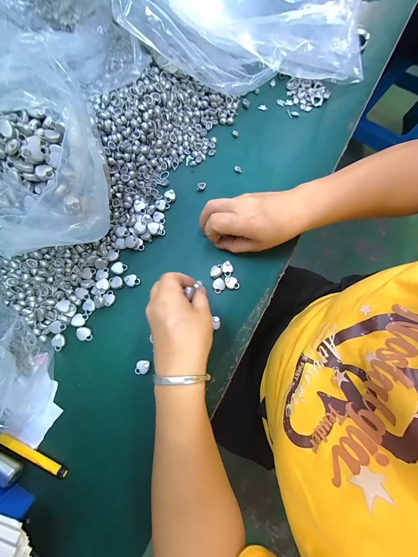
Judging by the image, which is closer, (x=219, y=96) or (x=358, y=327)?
(x=358, y=327)

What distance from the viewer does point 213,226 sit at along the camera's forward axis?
0.249m

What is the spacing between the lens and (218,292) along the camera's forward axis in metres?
0.288

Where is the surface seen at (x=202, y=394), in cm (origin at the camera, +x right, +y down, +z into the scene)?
(-0.7, 10.6, 19.7)

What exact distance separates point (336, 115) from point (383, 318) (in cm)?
32.2

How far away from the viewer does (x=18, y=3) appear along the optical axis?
0.297 meters

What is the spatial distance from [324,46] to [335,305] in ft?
1.218

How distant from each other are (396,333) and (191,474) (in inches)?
8.24

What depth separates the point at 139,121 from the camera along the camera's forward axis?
0.302m

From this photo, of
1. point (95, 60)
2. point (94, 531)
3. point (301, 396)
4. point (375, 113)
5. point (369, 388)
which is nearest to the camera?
point (369, 388)

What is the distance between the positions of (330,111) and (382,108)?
3.694ft

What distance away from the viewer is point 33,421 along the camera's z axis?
25.0 cm

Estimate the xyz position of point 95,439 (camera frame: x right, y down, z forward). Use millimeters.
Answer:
(-134, 190, 249)

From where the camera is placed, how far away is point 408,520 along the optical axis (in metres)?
0.121

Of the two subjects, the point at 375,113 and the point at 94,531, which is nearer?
the point at 94,531

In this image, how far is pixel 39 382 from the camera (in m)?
0.259

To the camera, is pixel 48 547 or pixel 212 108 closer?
pixel 48 547

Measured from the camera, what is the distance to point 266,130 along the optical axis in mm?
342

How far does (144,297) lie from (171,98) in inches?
11.47

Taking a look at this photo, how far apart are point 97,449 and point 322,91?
0.589 metres

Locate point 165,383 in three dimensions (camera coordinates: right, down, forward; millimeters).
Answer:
(-39, 94, 192)

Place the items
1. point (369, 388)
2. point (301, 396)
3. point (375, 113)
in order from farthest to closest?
point (375, 113) → point (301, 396) → point (369, 388)

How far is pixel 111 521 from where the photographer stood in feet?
0.760
